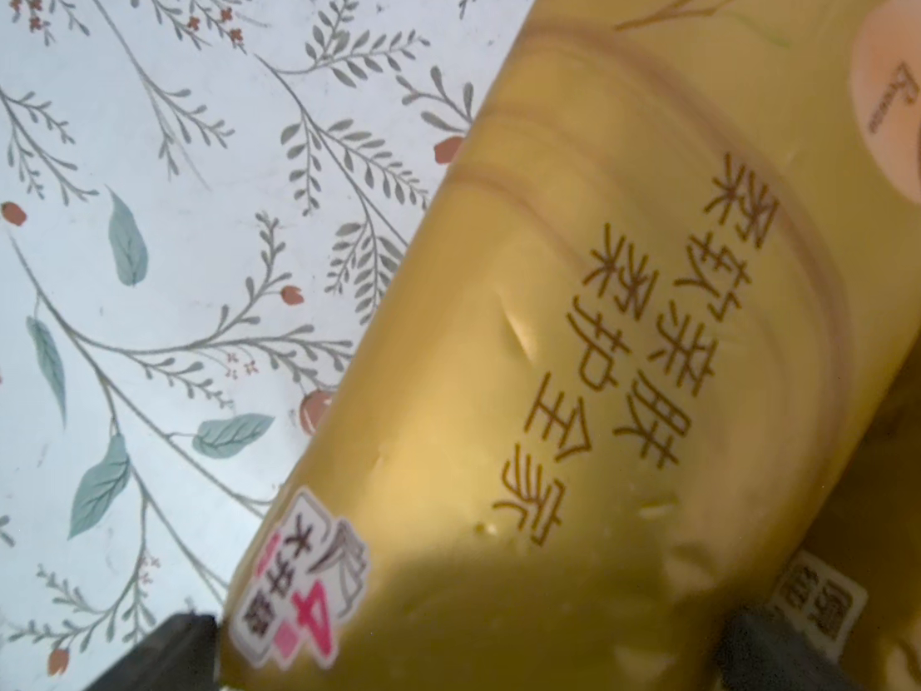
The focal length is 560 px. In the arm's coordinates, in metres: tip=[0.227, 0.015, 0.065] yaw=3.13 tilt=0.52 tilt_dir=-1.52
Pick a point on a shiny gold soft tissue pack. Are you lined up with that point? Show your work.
Shiny gold soft tissue pack: pixel (782, 71)
Going straight down, the gripper lands at: (494, 531)
Offset right in the picture: about 0.045 m
Offset up in the picture: about 0.085 m
Picture right, in the arm's axes = (cos(yaw), sin(yaw)) = (cos(3.13), sin(3.13)) = (-1.000, 0.012)
Picture up, in the arm's axes = (-sin(yaw), cos(yaw)) = (-0.012, -1.000)
Move = offset right * picture right + offset up * picture up = 0.045 * (-1.000, 0.012) + 0.085 * (-0.012, -1.000) = (-0.046, -0.084) m
New position = tip + move = (0.227, 0.015) + (-0.046, -0.084) = (0.181, -0.069) m
Distance to move = sqrt((-0.046)^2 + (-0.084)^2) = 0.096 m
Lined up (within 0.02 m)? 0.096 >= 0.02, so no
